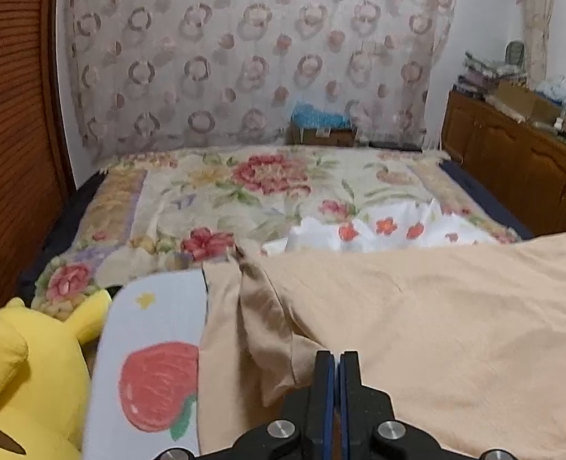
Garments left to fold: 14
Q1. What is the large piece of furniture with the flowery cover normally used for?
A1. It is a bed, which is normally used for sleeping or resting.

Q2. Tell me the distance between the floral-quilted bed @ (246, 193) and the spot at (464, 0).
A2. 6.0 ft

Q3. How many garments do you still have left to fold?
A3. I have 14 garments left to fold.

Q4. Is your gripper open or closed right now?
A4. My gripper is closed, or very nearly so, with its two fingers close together.

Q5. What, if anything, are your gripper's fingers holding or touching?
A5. The fingertips are at a fold of the beige cloth and seem to be pinching or touching it.

